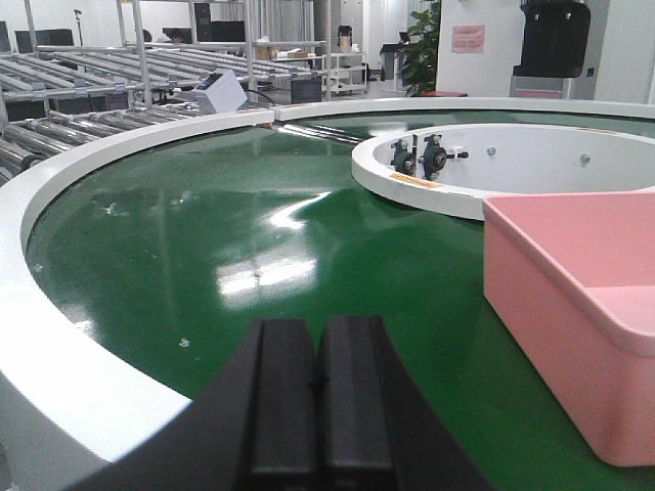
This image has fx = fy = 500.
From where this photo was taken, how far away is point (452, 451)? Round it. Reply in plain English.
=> 8 cm from the camera.
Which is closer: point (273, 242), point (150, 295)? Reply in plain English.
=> point (150, 295)
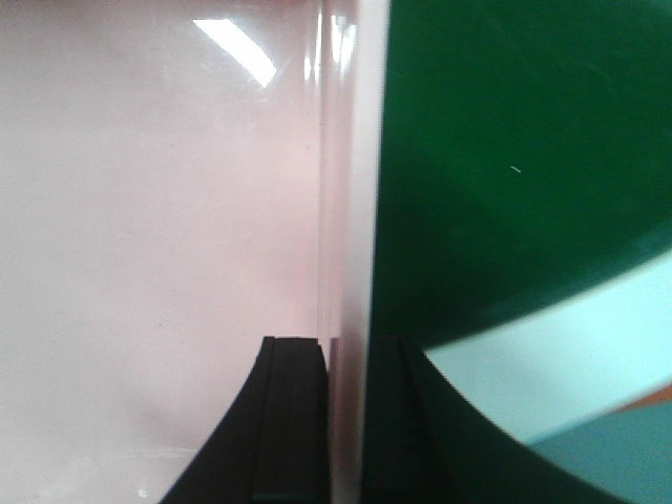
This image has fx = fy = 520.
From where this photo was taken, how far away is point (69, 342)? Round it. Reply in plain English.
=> 20 cm from the camera.
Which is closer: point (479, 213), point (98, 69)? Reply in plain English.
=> point (98, 69)
